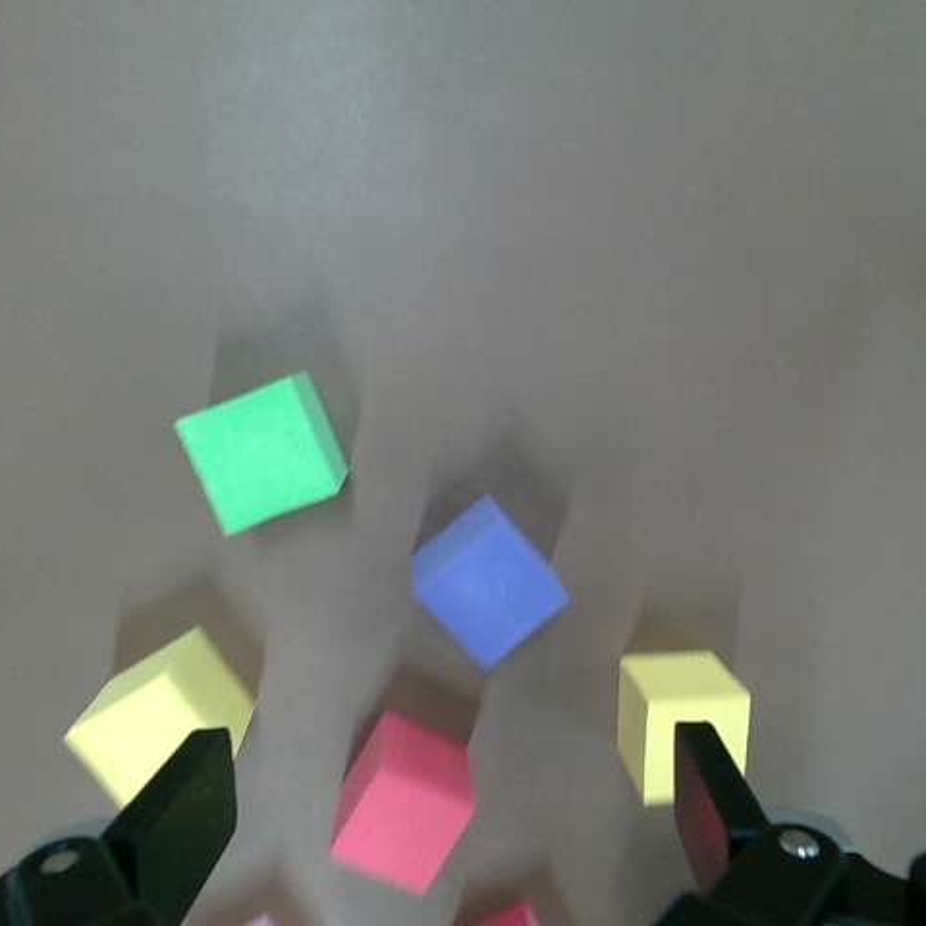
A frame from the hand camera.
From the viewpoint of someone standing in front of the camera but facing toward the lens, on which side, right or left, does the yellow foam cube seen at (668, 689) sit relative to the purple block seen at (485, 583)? Left.
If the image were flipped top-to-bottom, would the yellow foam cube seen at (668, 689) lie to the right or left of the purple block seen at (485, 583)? Right.
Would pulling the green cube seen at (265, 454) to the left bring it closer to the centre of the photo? No.
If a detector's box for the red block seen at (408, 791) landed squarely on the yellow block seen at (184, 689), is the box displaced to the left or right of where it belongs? Left.
